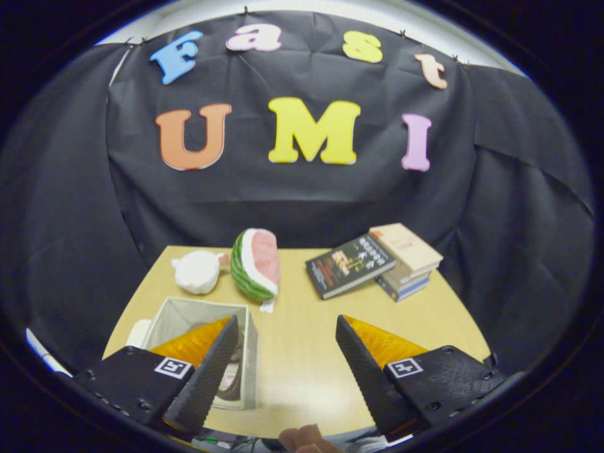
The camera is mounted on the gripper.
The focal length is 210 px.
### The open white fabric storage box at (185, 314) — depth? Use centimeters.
37.9 centimeters

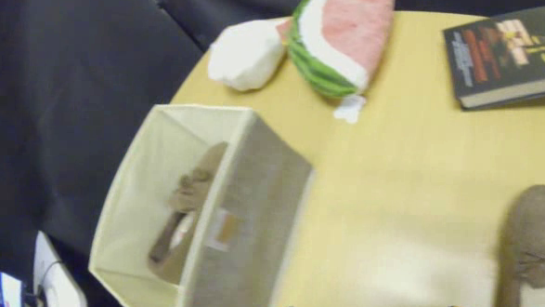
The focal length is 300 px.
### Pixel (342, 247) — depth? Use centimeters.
34.3 centimeters

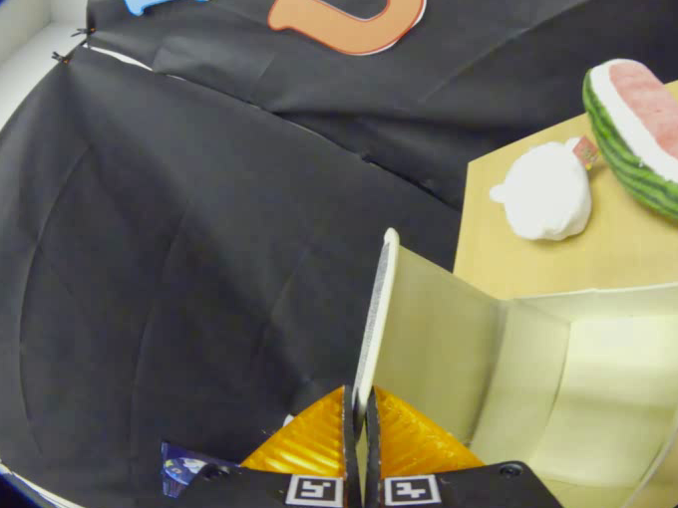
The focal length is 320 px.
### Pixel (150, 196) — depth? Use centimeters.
74.9 centimeters

